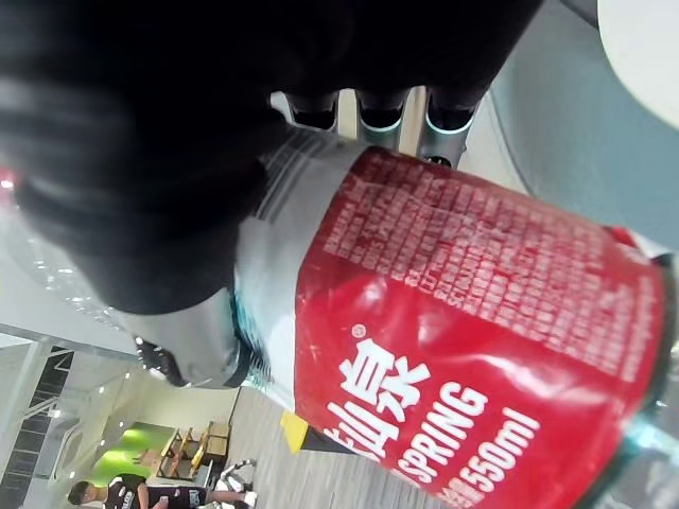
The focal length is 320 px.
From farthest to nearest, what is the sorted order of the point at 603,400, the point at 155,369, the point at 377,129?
the point at 377,129 > the point at 155,369 > the point at 603,400

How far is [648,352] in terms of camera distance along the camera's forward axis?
62 millimetres

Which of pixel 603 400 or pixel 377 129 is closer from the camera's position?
pixel 603 400

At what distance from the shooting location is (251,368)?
93 millimetres

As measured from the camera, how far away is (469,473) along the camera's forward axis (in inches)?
2.87

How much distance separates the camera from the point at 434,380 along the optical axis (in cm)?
6.8

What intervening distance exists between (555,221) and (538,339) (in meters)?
0.03

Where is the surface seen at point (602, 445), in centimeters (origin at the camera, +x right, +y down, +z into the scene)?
(5.2, 3.5, 6.1)

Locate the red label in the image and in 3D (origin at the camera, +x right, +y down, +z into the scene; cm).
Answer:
(477, 350), at (3.0, 1.7, 6.6)

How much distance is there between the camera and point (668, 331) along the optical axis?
6.3 centimetres

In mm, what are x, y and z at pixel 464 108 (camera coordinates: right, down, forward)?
(44, -52, 105)

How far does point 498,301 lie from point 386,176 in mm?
39

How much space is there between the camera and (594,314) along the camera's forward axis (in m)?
0.07

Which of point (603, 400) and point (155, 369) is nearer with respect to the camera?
point (603, 400)

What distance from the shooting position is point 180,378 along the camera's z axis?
8.7cm

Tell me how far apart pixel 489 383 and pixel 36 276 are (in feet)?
0.42

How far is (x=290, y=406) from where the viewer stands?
91 mm

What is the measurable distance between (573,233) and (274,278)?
0.07 metres
